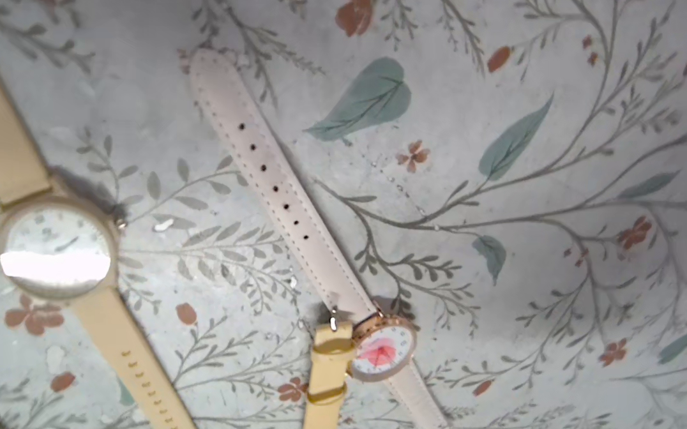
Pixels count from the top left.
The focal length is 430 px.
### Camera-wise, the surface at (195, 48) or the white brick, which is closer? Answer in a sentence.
I can't answer that: there isn't a white brick in the photo.

### Depth estimate for the surface at (638, 77), please. Report lengths in cm. Tell me briefly.
18.1 cm or so.

### I want to know how far the round-faced tan watch at (54, 248) is from the camera. Report lengths in cm. Tell me briefly.
Roughly 11.4 cm.

### Length of the straight line joining the surface at (202, 205) and the pink-dial watch at (384, 347) in cm? Tell me briefly.
The distance is about 10.0 cm.

### The surface at (118, 6) to the surface at (643, 147), how far in cm? Tell me briefly.
Straight line: 20.5 cm.

